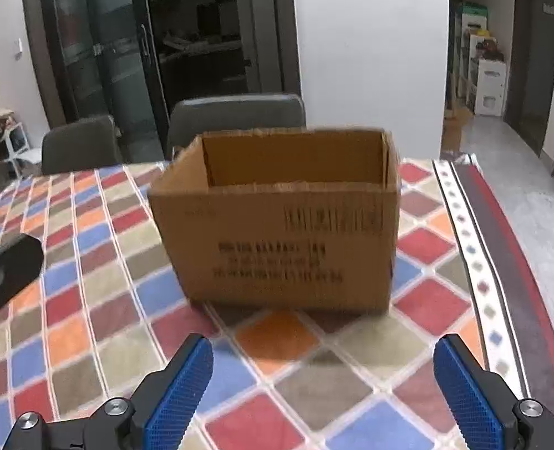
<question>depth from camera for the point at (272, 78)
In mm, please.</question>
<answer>1477 millimeters</answer>
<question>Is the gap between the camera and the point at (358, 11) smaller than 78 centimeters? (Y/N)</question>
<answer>N</answer>
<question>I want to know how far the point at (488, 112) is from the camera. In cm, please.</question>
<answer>284.8 centimeters</answer>
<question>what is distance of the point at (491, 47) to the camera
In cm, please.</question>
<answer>261.9 centimeters</answer>
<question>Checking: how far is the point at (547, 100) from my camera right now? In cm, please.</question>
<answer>201.3 centimeters</answer>
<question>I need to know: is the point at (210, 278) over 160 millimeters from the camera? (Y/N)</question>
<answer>Y</answer>
